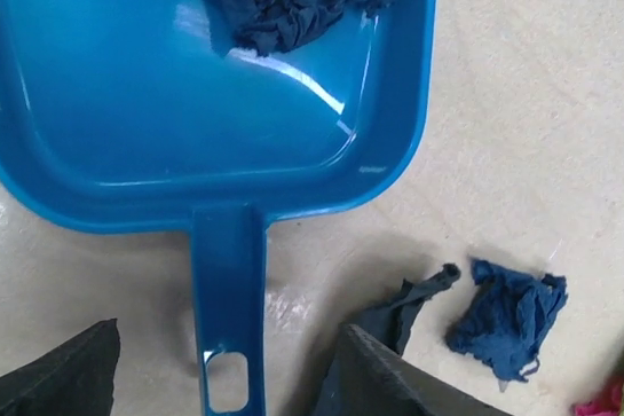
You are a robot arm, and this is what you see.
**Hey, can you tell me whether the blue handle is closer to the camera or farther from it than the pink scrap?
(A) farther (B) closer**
(B)

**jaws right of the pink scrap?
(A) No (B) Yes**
(A)

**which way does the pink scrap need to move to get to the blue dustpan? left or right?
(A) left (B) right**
(A)

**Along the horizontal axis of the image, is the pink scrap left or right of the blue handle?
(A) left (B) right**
(B)

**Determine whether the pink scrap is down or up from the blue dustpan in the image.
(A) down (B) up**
(A)

